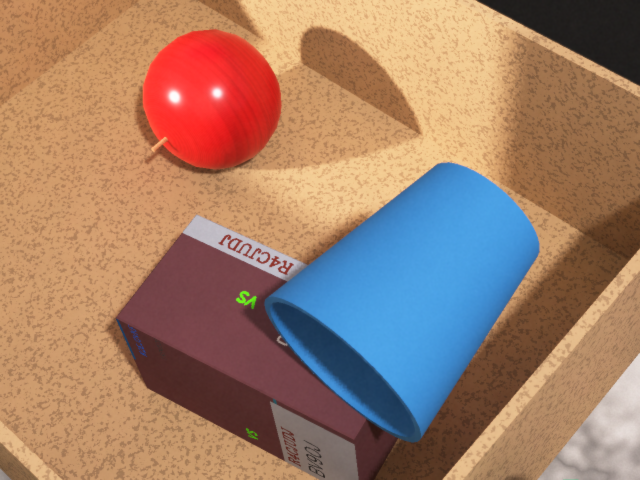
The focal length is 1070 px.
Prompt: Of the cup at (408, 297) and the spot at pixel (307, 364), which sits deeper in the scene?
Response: the spot at pixel (307, 364)

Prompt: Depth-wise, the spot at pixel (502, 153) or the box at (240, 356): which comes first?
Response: the box at (240, 356)

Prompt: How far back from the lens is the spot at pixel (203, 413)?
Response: 53.0 cm

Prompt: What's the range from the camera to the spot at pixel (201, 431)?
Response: 53.2 cm

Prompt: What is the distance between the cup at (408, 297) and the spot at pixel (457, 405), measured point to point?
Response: 15.3 cm

